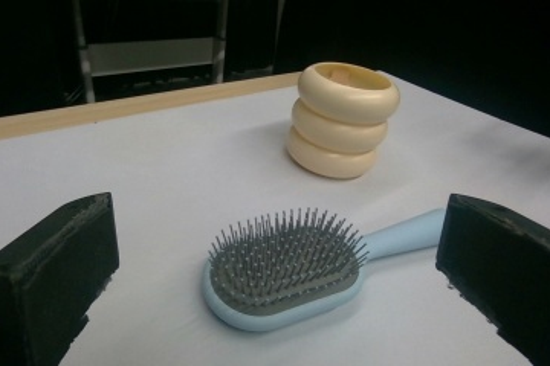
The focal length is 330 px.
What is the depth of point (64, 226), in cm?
6.9
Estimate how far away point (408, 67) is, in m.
0.870
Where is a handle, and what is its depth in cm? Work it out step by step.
Position in the image: (410, 235)
Endpoints: (402, 221), (411, 249)
Apparent size = √((411 - 402)² + (249 - 221)²) = 29 px
Actual size ≈ 2.4 cm
Distance from the camera = focal length · actual size / apparent size = 330 · 2.4 / 29 = 27.3 cm
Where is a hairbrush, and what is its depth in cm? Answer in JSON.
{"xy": [281, 273], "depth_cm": 21.7}
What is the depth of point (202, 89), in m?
0.551
